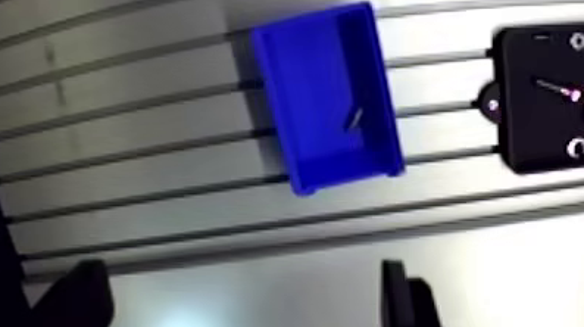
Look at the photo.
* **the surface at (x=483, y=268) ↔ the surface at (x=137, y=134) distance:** 397mm
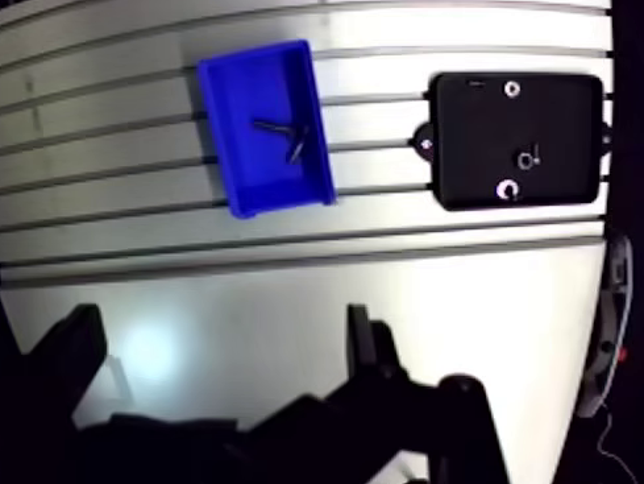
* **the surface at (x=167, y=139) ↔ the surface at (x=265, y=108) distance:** 113mm
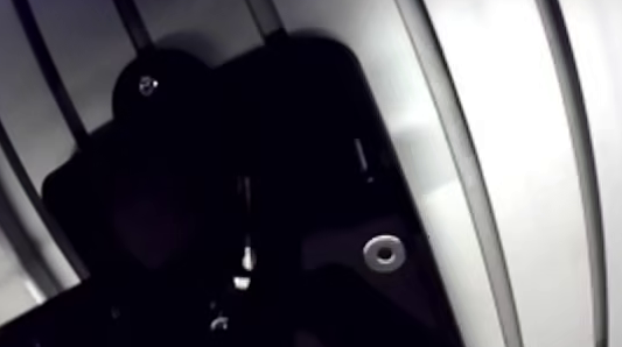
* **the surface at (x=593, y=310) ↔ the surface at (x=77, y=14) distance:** 288mm
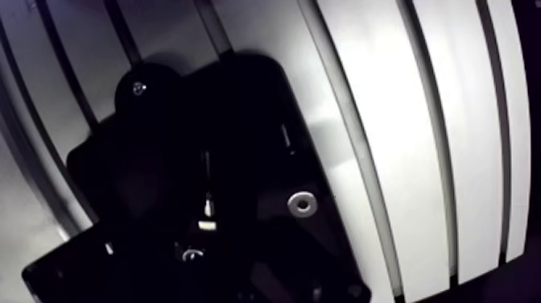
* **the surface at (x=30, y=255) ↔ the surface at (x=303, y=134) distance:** 282mm
